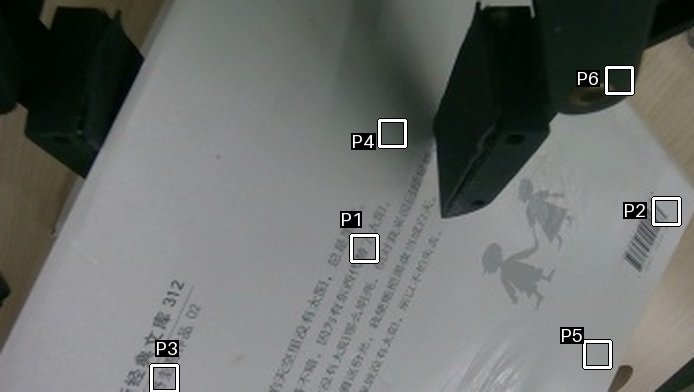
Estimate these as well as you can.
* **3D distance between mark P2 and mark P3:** 217 mm.
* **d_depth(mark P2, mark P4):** 95 mm.
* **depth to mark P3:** 86 mm.
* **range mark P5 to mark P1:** 151 mm.
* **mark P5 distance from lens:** 194 mm.
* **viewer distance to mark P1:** 106 mm.
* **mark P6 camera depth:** 64 mm.
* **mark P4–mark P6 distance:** 50 mm.
